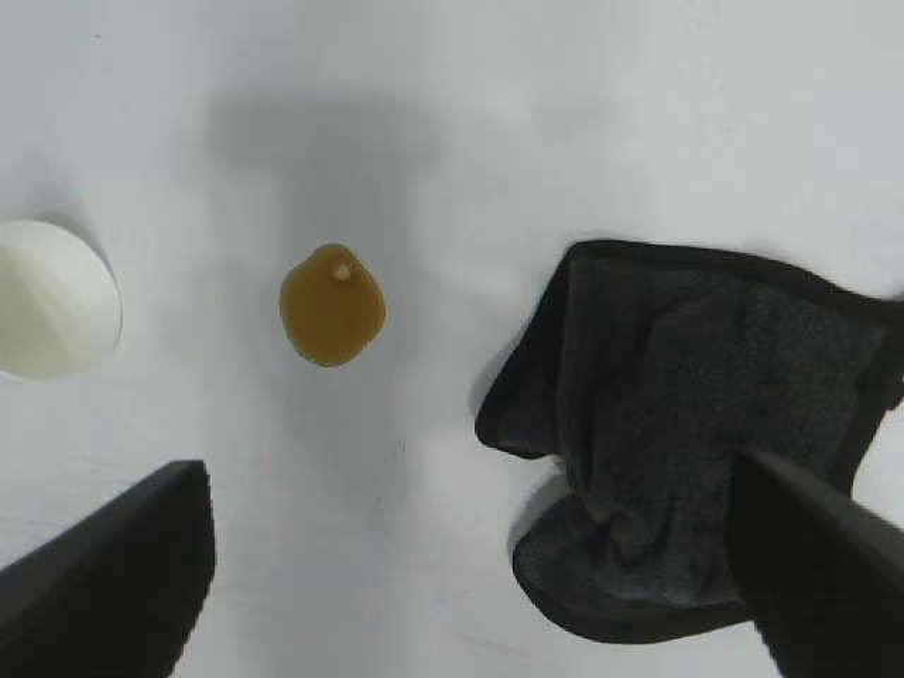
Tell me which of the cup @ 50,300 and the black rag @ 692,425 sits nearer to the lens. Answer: black rag
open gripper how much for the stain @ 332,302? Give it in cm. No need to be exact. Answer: 4
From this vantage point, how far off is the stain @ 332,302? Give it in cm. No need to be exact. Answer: 28
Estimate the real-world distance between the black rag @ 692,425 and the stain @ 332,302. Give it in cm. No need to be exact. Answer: 14
